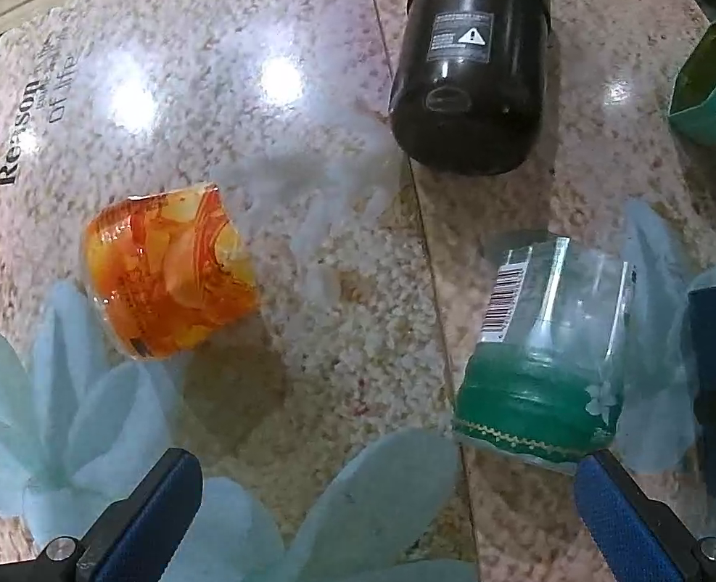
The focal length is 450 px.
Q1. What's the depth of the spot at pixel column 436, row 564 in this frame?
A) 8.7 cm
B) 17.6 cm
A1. B

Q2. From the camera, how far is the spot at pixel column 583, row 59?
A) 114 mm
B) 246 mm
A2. B

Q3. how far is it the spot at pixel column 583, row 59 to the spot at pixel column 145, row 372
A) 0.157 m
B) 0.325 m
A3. B

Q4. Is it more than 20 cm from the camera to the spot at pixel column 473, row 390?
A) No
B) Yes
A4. A

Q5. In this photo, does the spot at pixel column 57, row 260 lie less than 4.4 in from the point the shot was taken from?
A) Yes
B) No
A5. B

